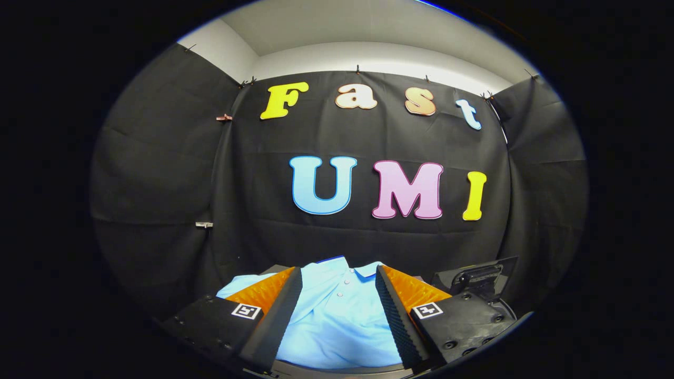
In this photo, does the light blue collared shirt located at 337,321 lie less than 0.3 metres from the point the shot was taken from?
yes
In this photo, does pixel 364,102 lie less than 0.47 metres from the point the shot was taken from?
no
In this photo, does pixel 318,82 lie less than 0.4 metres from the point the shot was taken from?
no
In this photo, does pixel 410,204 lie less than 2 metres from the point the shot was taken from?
yes
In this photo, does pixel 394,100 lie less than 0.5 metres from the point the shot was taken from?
no
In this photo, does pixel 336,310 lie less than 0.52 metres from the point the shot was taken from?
yes
